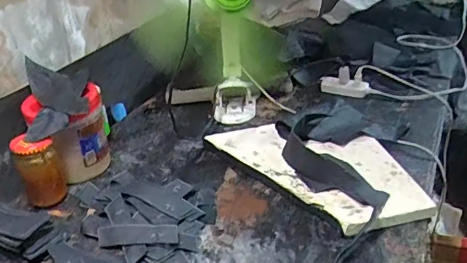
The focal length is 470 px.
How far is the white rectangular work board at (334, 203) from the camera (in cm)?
77.2
